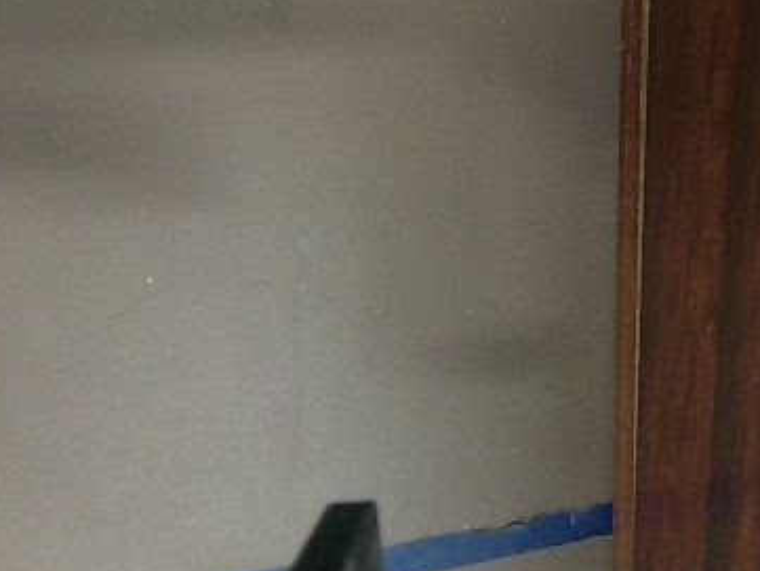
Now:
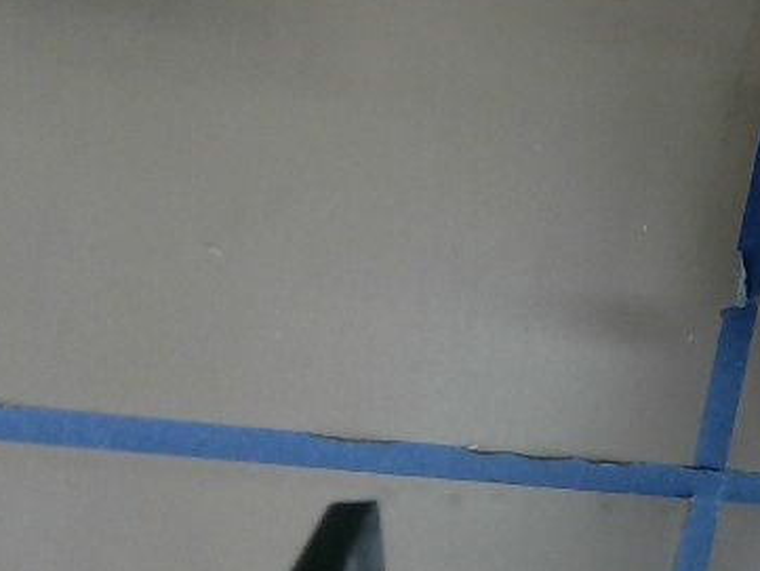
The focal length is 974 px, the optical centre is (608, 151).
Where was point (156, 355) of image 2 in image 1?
out of view
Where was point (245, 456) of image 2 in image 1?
out of view
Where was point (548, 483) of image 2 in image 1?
out of view
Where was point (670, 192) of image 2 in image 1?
out of view
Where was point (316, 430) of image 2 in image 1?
out of view
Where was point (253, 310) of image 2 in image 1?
out of view
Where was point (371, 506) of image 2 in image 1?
on the gripper
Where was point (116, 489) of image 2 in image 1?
out of view
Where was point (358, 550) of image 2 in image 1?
on the gripper
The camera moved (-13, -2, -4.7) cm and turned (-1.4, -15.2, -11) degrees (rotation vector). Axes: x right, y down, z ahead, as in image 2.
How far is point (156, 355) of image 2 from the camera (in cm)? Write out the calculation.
Same point in image 1: out of view, so can't triangulate
Depth ≈ 25.3 cm
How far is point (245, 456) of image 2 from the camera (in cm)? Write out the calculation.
Same point in image 1: out of view, so can't triangulate
Depth ≈ 26.1 cm
